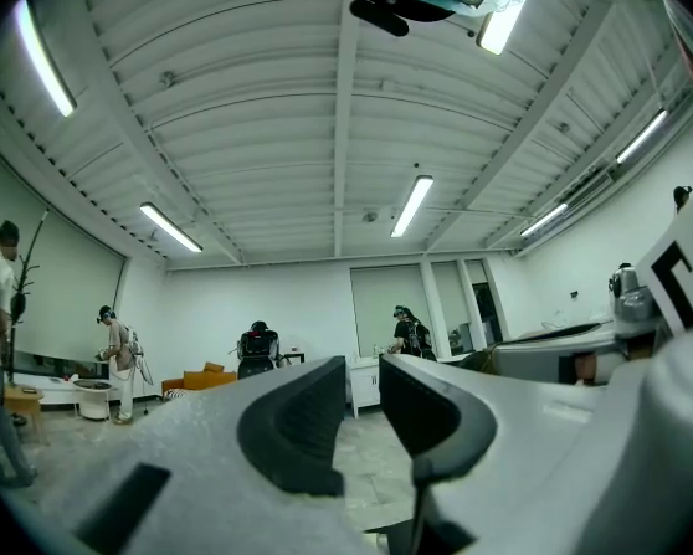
For the point at (217, 216) and the point at (322, 268), which is farther from the camera? Format: JSON Answer: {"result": "point at (322, 268)"}
depth from camera for the point at (337, 207)
In metres, please. Format: JSON Answer: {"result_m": 2.43}
Report the depth value at the point at (437, 184). In metres, please. Format: JSON Answer: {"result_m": 2.32}
